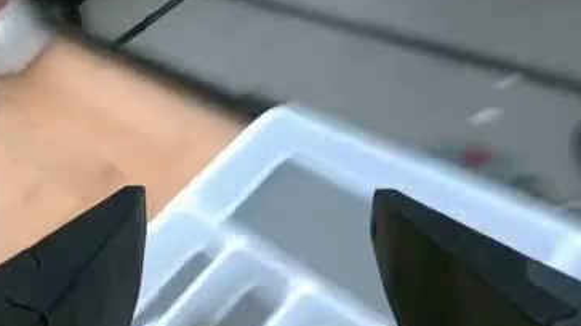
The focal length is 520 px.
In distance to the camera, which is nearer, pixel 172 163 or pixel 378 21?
pixel 172 163

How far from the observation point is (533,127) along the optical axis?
1593 mm

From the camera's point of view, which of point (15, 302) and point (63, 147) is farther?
point (63, 147)

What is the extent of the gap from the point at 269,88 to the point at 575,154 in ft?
3.07

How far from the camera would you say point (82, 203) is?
480 mm

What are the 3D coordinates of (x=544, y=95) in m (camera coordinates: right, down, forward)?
(0.757, -0.211, 1.672)

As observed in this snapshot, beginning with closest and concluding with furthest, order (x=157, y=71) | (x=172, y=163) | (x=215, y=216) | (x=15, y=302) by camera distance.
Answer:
(x=15, y=302) → (x=215, y=216) → (x=172, y=163) → (x=157, y=71)

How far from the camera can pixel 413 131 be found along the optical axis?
164.1 centimetres

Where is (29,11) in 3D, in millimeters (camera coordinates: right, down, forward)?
(-351, -203, 637)

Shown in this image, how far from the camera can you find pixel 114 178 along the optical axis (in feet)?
1.63

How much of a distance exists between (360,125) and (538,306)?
163.3 centimetres

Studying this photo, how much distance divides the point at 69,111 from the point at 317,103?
1.26 meters

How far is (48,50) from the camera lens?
0.67 m

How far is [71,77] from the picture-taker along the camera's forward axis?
24.27 inches

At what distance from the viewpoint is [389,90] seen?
1770 millimetres

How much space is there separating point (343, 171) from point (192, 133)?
16.5cm

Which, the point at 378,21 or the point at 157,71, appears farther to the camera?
the point at 378,21

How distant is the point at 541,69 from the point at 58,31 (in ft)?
5.06

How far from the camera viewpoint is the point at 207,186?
418 mm

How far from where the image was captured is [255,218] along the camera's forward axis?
0.44m

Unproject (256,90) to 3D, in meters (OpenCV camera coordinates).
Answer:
(-0.126, -0.265, 1.864)

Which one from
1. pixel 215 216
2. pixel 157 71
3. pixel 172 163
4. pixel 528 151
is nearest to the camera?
pixel 215 216
